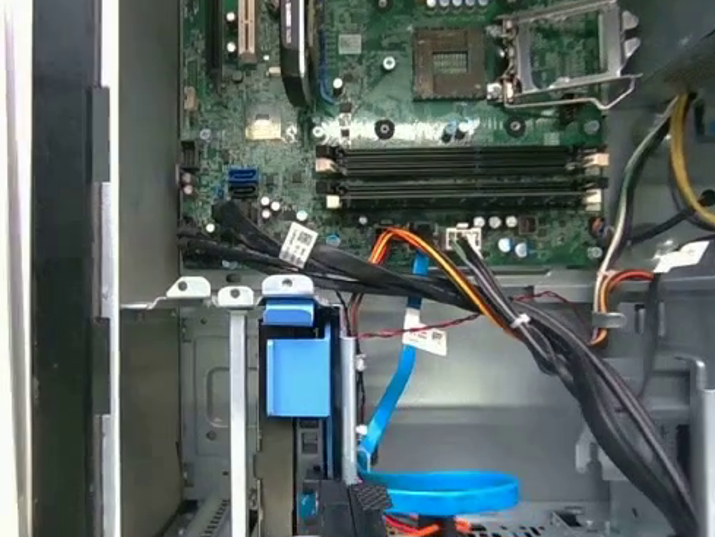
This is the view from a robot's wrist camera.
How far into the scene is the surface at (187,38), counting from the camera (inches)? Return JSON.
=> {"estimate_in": 13.6}
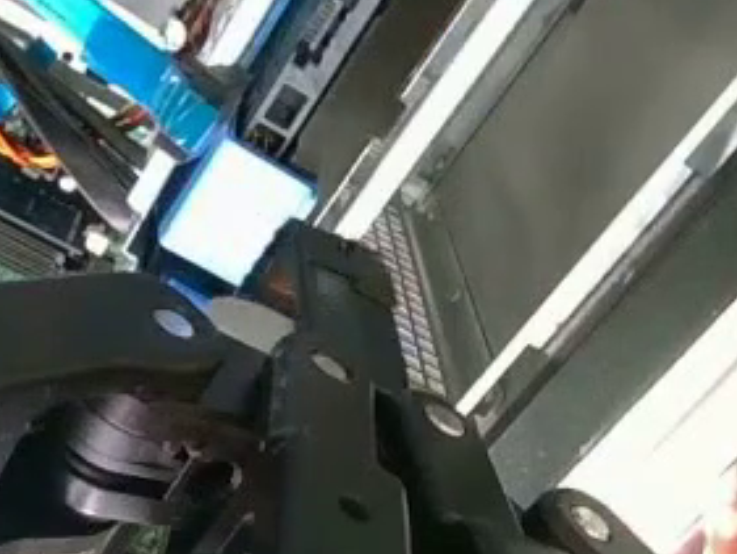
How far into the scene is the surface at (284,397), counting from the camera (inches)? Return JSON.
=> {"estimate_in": 4.1}
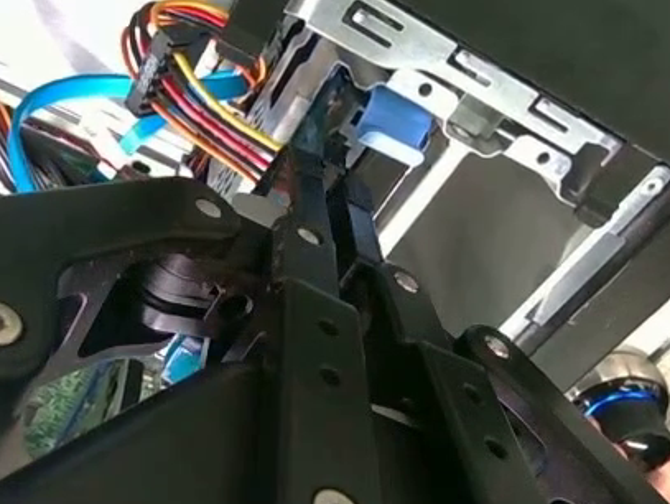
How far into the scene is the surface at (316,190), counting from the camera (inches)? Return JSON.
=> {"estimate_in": 5.3}
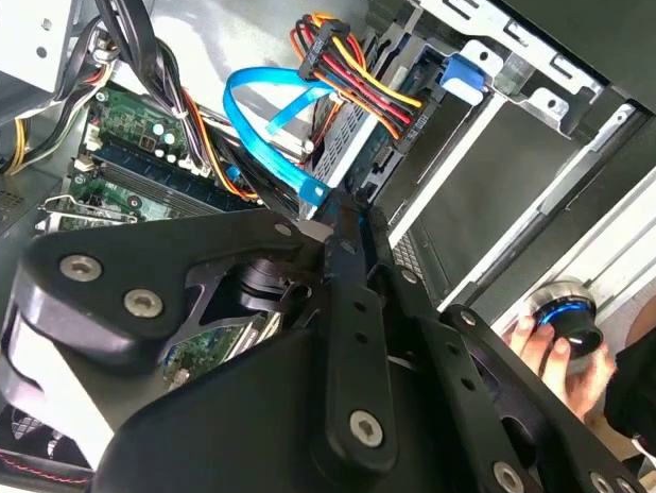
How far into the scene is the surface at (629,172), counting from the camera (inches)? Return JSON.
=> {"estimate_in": 6.7}
